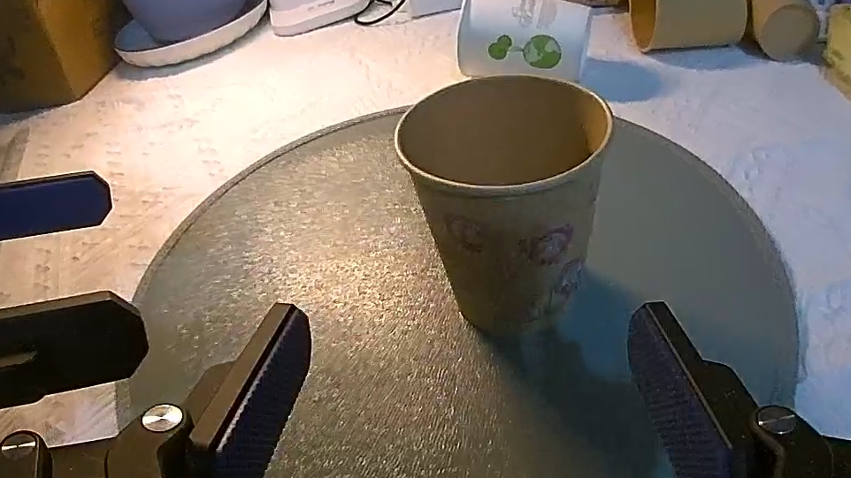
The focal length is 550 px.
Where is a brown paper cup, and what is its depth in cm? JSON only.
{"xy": [502, 158], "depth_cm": 22.0}
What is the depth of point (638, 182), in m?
0.28
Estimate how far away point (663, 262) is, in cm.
23.4
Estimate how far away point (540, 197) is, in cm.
15.8
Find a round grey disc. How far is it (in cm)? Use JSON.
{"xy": [429, 437], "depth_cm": 17.9}
